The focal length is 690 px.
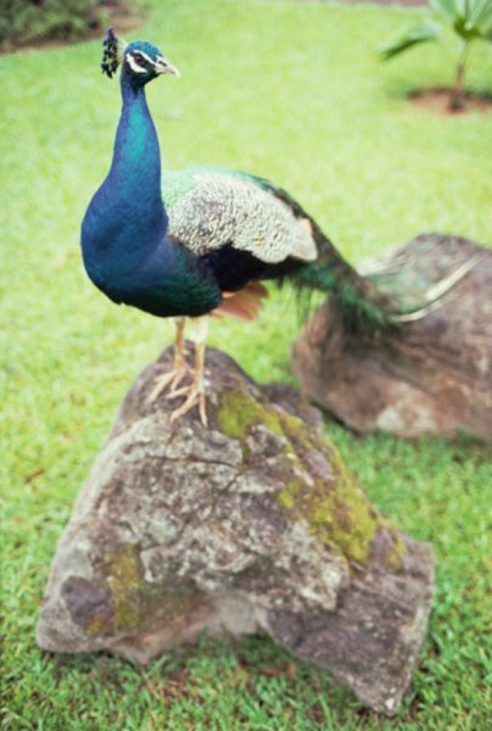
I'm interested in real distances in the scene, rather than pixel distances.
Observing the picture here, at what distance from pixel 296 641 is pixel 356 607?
248 mm

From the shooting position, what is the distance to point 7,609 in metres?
2.81

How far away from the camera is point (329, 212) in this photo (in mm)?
5500

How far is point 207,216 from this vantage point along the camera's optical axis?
226 centimetres

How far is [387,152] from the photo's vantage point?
6426 mm

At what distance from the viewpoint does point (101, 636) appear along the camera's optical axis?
2.49 meters

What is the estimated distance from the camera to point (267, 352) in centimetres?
423

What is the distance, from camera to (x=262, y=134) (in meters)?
6.70

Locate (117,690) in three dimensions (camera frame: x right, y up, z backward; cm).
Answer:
(-47, -120, -255)

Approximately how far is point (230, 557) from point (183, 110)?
576 cm

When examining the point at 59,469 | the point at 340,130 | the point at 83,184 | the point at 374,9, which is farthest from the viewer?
the point at 374,9

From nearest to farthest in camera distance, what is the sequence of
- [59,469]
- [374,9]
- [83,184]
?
[59,469] → [83,184] → [374,9]

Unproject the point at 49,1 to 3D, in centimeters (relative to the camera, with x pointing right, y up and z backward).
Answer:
(-218, 403, -766)

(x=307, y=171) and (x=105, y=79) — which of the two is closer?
(x=307, y=171)

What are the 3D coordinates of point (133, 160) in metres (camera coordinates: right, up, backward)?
(-0.33, 0.60, -2.00)

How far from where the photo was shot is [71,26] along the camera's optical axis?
25.6 ft

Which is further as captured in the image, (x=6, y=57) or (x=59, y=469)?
(x=6, y=57)

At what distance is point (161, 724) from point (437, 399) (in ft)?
6.59

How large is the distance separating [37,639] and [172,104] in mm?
6025

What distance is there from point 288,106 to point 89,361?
4.36 meters

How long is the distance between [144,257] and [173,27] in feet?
24.5

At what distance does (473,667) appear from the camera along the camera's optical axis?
2.57m

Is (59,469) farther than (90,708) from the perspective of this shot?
Yes
